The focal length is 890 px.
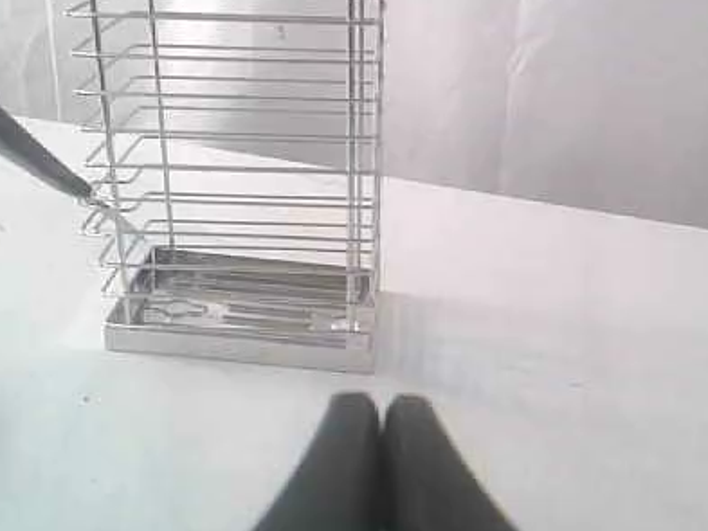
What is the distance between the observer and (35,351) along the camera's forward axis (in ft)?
1.72

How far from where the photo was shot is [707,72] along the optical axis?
2.417ft

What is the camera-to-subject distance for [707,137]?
2.494 ft

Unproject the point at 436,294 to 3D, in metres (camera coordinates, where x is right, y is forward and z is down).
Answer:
(0.058, 0.618, 0.020)

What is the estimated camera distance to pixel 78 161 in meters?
0.81

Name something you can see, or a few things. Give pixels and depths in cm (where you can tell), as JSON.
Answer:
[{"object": "holder", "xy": [240, 155]}, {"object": "knife", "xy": [17, 143], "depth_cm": 40.7}]

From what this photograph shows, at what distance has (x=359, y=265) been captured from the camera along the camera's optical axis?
60.8 centimetres

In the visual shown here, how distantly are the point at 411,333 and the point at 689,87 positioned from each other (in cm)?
36.3

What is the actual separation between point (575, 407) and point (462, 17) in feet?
1.32

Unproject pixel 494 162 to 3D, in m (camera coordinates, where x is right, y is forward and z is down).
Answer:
(0.132, 0.825, -0.096)

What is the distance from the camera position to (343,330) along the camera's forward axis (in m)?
0.54

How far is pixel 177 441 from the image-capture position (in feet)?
1.51

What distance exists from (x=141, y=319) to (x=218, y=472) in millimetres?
142

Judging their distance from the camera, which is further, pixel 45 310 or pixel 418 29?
pixel 418 29

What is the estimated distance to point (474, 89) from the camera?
31.45 inches

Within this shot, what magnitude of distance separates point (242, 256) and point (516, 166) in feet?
1.06

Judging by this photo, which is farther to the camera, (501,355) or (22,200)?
(22,200)

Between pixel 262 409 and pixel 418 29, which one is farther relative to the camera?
pixel 418 29
